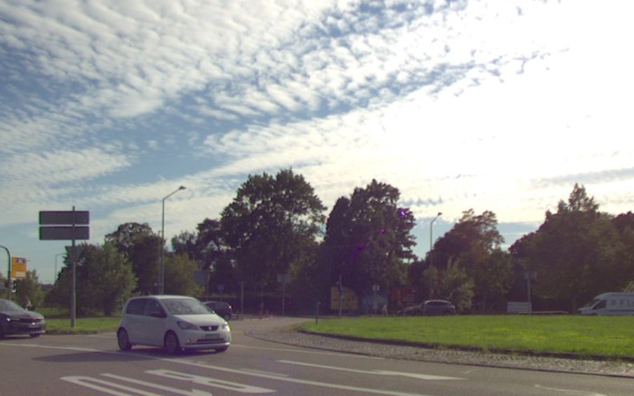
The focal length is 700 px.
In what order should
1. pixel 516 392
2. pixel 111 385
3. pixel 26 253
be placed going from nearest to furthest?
pixel 516 392 → pixel 111 385 → pixel 26 253

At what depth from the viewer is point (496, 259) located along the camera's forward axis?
71839mm

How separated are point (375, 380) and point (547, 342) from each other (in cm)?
800

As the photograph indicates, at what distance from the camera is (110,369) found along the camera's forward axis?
46.0ft

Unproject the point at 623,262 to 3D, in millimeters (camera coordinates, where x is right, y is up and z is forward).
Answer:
(30688, -6410, 70533)

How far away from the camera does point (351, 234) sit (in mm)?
79213

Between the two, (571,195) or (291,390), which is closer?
(291,390)

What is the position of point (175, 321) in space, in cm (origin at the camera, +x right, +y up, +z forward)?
(-361, -303, 1748)

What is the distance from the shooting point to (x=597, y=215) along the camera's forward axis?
69.9m

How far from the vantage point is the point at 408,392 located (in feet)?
33.7

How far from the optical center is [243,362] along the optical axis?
15.3 m

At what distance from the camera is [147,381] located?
38.9 feet

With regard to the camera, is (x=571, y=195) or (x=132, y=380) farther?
(x=571, y=195)

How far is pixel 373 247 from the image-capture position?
78622mm

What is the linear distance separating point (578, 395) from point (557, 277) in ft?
202

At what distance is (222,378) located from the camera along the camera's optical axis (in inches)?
486

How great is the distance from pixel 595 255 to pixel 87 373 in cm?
6173

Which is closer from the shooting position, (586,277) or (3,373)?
(3,373)

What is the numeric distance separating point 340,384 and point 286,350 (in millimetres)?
7581

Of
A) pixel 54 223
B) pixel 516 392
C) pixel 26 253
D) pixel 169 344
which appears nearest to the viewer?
pixel 516 392

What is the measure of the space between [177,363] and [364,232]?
6500cm

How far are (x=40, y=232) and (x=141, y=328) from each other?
1297cm

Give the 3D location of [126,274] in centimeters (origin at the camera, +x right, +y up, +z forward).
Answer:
(-1688, -655, 6127)
